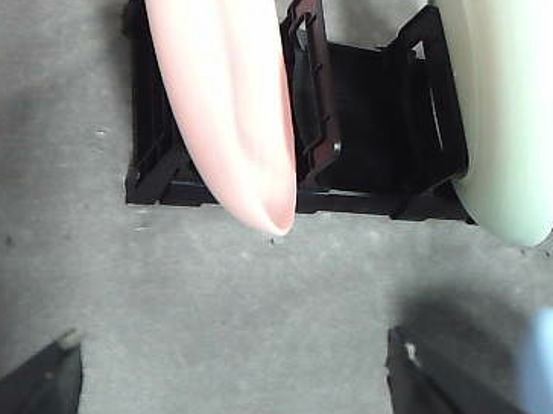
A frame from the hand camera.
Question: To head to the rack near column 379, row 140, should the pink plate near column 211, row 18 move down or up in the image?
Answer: down

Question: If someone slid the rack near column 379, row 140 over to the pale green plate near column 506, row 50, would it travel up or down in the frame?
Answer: up

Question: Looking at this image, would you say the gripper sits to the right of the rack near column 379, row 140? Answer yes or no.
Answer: no

